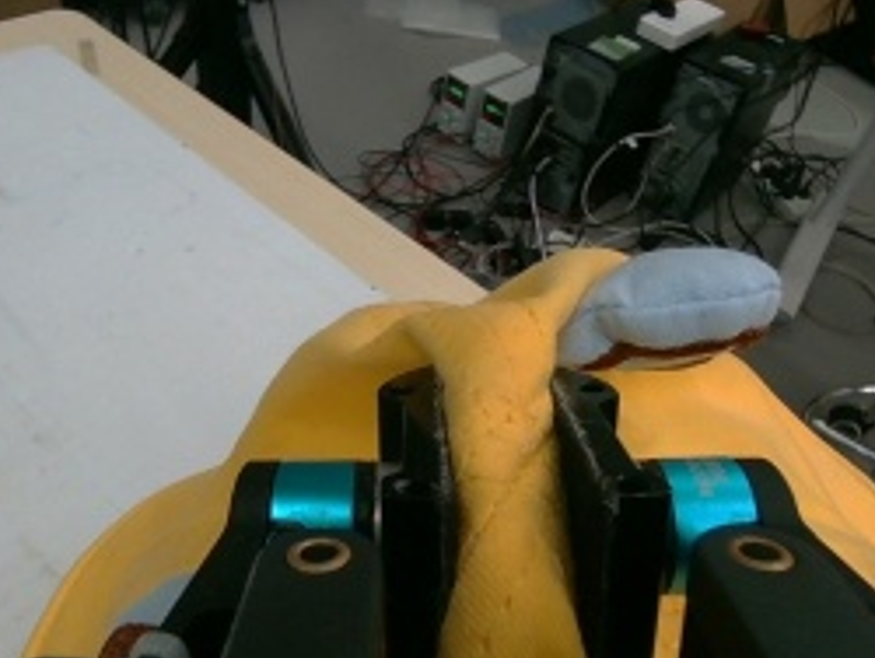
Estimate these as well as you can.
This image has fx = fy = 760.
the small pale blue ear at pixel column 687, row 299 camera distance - 5 in.
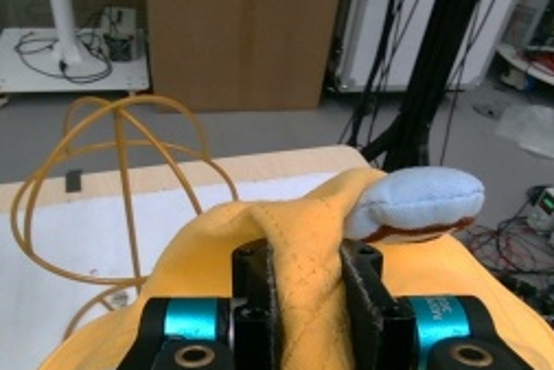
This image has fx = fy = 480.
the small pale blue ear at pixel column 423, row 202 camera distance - 5 in.
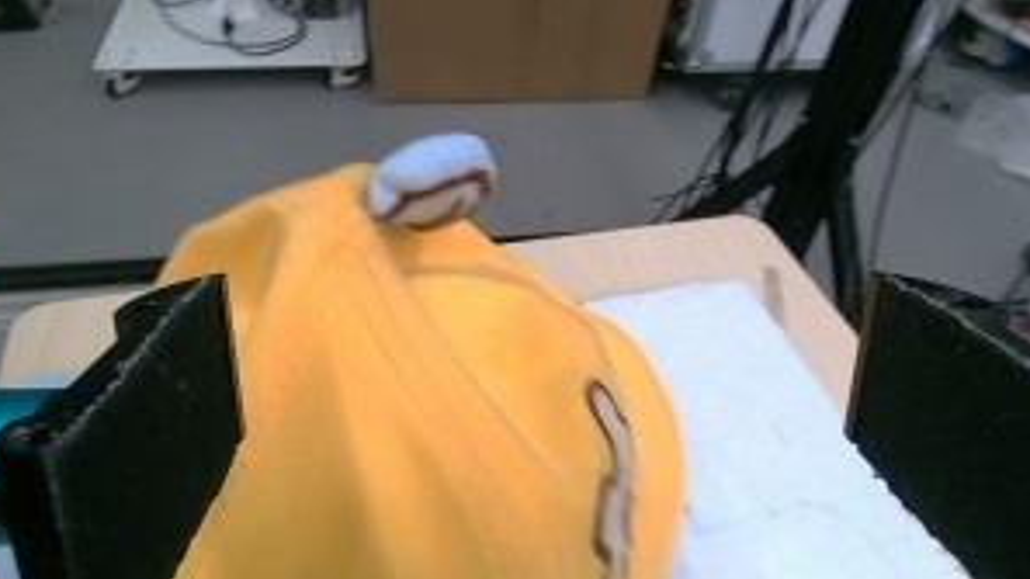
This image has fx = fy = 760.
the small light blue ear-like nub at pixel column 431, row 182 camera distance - 7 in.
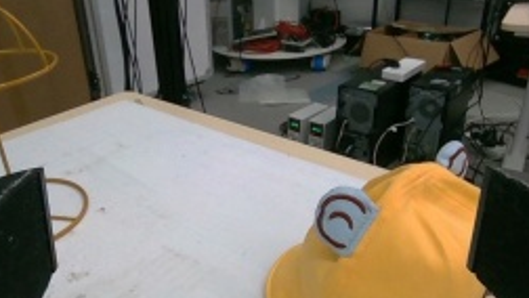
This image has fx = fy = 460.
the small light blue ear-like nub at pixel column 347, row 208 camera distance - 12 in.
